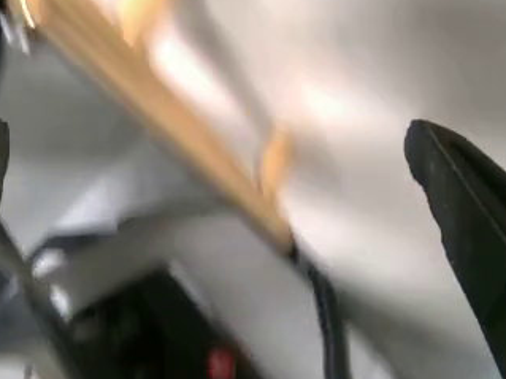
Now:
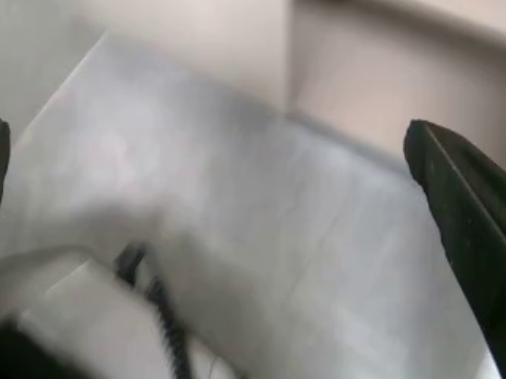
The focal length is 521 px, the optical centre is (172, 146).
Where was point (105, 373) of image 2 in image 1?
[247, 339]
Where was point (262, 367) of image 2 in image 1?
[429, 373]
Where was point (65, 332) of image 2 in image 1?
[213, 288]
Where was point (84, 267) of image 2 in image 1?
[241, 226]
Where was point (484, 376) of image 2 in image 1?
out of view
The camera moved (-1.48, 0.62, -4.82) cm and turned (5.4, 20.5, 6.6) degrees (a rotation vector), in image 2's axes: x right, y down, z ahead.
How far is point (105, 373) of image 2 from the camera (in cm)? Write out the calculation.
Same point in image 1: (247, 339)
Lens distortion: small
Without the rotation = (247, 339) rotated by (-5.4, -20.5, -6.6) degrees = (84, 399)
Disparity in y = 399 - 373 = 26 px
Pixels from centre = 399 - 146 = 253 px
Depth = (focal length · move down - pixels from centre · move ahead) / disparity = (521 · 0.62 - 253 · (-4.82)) / 26 = (323.02 - (-1219.46)) / 26 = 1542.48 / 26 = 59.3 cm
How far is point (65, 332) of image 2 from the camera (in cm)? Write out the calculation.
Same point in image 1: (213, 288)
Lens distortion: small
Without the rotation = (213, 288) rotated by (-5.4, -20.5, -6.6) degrees = (42, 353)
Disparity in x = 42 - 65 = -23 px
Pixels from centre = 42 - 172 = -130 px
Depth = (focal length · move right - pixels from centre · move ahead) / disparity = (521 · (-1.48) - (-130) · (-4.82)) / (-23) = (-771.08 - 626.6) / (-23) = -1397.68 / (-23) = 60.8 cm
